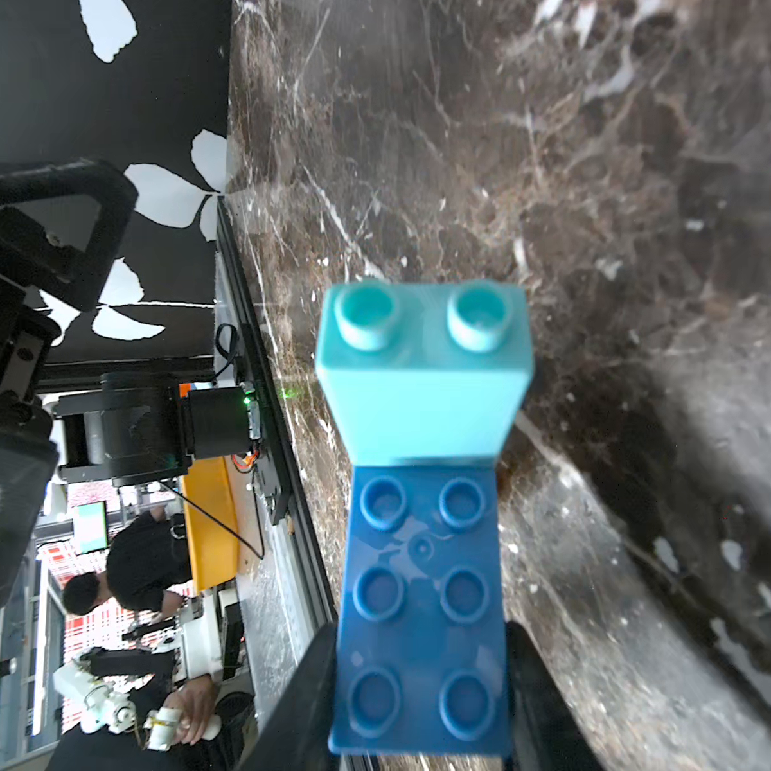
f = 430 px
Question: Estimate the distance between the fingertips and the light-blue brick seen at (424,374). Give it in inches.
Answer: Around 2.5 in, I'd say.

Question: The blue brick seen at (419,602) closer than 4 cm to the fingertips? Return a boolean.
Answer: True

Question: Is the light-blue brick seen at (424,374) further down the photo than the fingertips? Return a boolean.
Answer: False.

